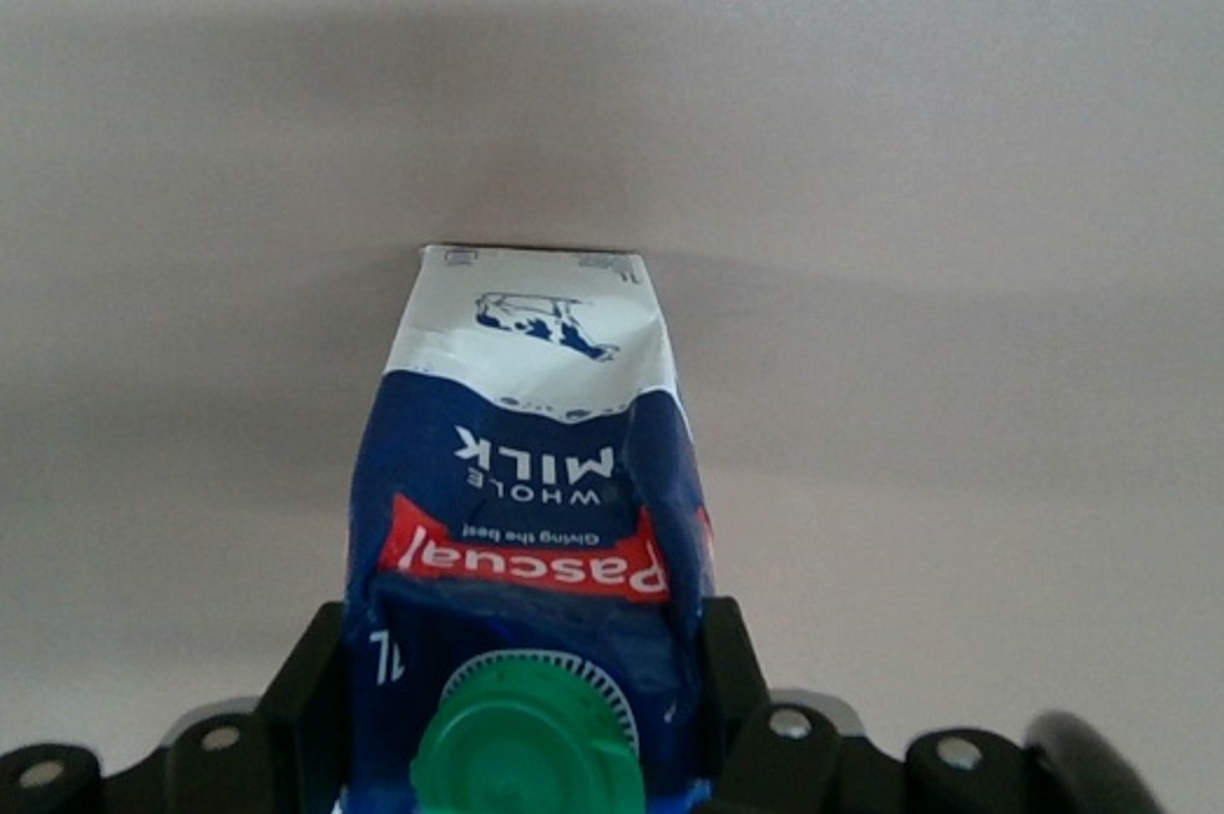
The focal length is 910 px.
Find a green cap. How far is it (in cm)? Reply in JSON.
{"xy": [530, 763], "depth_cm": 13.2}
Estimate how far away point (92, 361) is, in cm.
32.5
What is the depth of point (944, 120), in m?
0.29
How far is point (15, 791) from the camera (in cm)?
10.0
